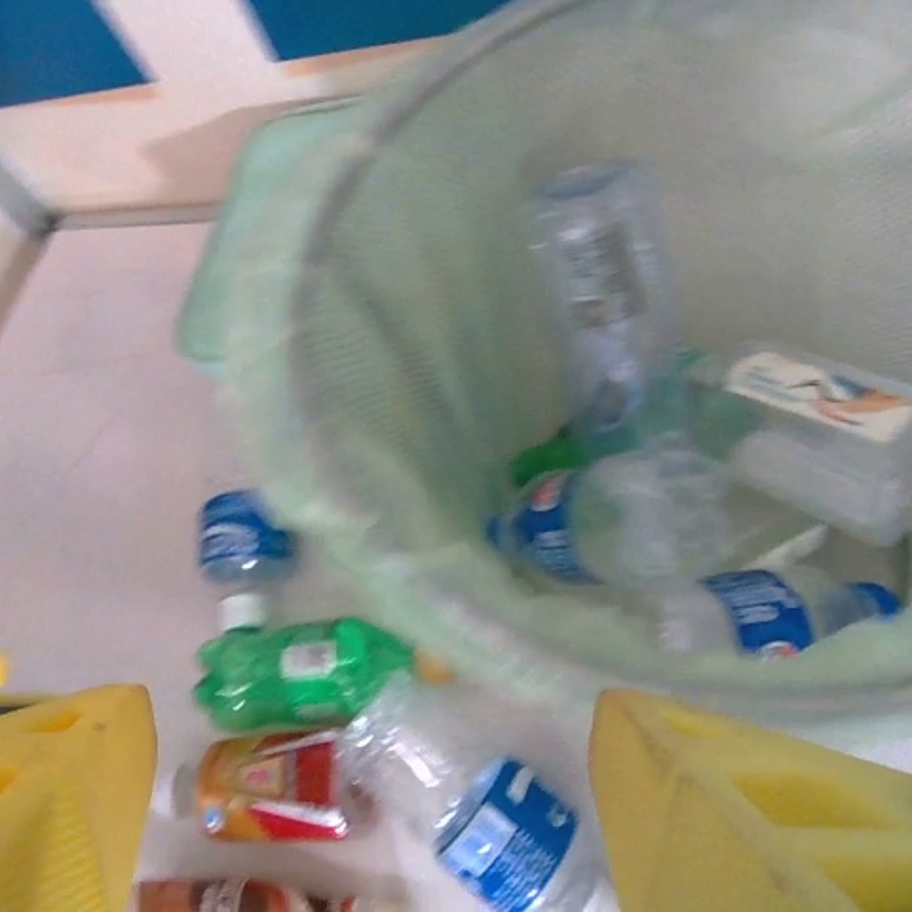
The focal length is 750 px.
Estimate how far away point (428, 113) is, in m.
0.285
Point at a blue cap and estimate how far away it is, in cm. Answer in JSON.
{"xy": [884, 599], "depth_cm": 36.7}
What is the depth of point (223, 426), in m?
0.617
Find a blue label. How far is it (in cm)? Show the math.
Position in the image: (508, 846)
Endpoints: (471, 810), (555, 869)
Size in pixels = √((555 - 471)² + (869 - 810)²) = 103 px
Actual size ≈ 4.6 cm
Distance from the camera = focal length · actual size / size in pixels = 750 · 4.6 / 103 = 33.5 cm
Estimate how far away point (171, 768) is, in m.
0.501
